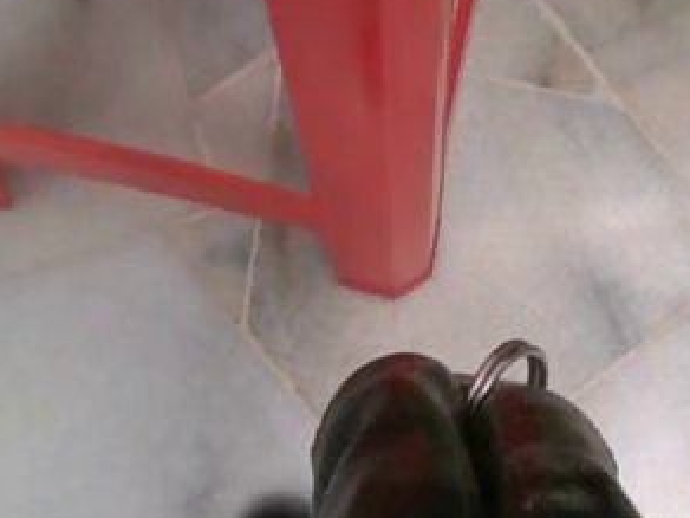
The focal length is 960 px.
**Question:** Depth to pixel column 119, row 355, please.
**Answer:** 660 millimeters.

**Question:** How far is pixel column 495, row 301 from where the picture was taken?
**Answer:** 671 millimeters.

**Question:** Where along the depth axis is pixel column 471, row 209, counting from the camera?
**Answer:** 685 millimeters.

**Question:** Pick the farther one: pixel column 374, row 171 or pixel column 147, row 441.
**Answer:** Pixel column 147, row 441.

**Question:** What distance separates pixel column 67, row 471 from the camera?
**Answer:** 643 millimeters.

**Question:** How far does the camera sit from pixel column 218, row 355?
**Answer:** 659 millimeters.

